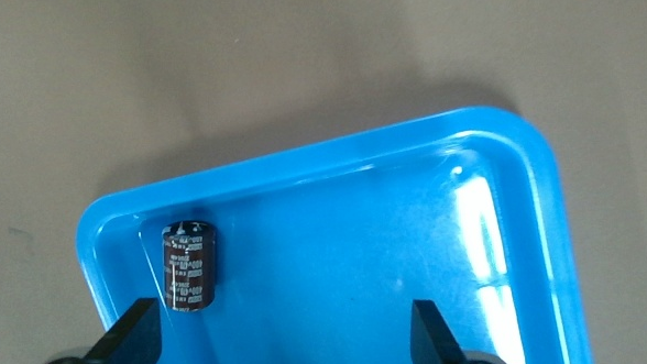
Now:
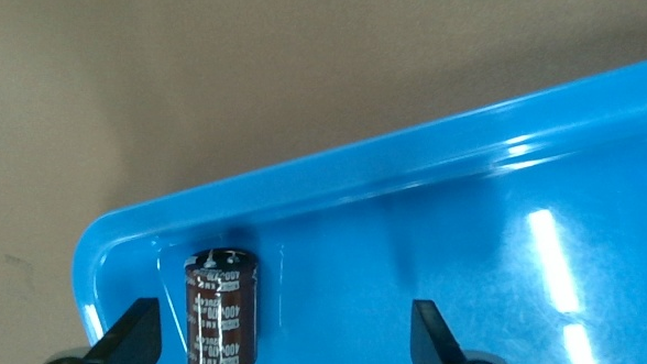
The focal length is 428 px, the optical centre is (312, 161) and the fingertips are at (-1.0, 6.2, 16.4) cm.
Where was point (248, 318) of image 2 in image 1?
[208, 269]
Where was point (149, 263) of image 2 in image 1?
[133, 232]
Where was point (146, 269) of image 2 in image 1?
[132, 236]
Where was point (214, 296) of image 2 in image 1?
[184, 253]
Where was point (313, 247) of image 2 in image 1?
[255, 220]
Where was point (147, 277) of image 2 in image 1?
[133, 242]
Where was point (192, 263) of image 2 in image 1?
[167, 231]
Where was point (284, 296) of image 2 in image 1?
[235, 254]
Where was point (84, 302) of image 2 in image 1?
[85, 263]
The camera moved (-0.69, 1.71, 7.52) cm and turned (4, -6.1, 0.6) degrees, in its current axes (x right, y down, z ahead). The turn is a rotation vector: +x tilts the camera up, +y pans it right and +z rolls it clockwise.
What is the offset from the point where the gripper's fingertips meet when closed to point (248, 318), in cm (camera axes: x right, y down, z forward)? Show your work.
In image 1: (208, 269)
Lens distortion: small
Corrected for the turn = (208, 269) rotated by (-4, 6.1, -0.6) degrees = (255, 300)
Parallax in y = 300 - 318 = -18 px
Pixels from centre = 300 - 161 = 139 px
Depth = (focal length * move down - pixels from centre * move ahead) / parallax = (428 * 1.71 - 139 * 7.52) / (-18) = (731.88 - 1045.28) / (-18) = -313.4 / (-18) = 17.4 cm
Right of the camera = (x - centre x) * depth / focal length = (248 - 312) * 17.4 / 428 = -2.6 cm
Down from the camera = (y - centre y) * depth / focal length = (318 - 161) * 17.4 / 428 = 6.4 cm
From the fingertips = (right, down, depth) - fingertips = (-2.6, 6.4, 17.4) - (-1.0, 6.2, 16.4) = (-1.6, 0.2, 1.0) cm
If I closed now, would that point be between the fingertips? maybe
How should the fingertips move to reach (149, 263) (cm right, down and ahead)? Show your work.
In image 1: (133, 232)
Lens distortion: small
Corrected for the turn = (133, 232) rotated by (-4, 6.1, -0.6) degrees = (183, 261)
Parallax in x = 183 - 149 = 34 px
Pixels from centre = 183 - 312 = -129 px
Depth = (focal length * move right - pixels from centre * move ahead) / parallax = (428 * (-0.69) - (-129) * 7.52) / 34 = (-295.32 - (-970.08)) / 34 = 674.76 / 34 = 19.8 cm
Right of the camera = (x - centre x) * depth / focal length = (149 - 312) * 19.8 / 428 = -7.5 cm
Down from the camera = (y - centre y) * depth / focal length = (263 - 161) * 19.8 / 428 = 4.7 cm
From the fingertips = (right, down, depth) - fingertips = (-7.5, 4.7, 19.8) - (-1.0, 6.2, 16.4) = (-6.5, -1.5, 3.4) cm
If I closed now, would that point be between the fingertips? no
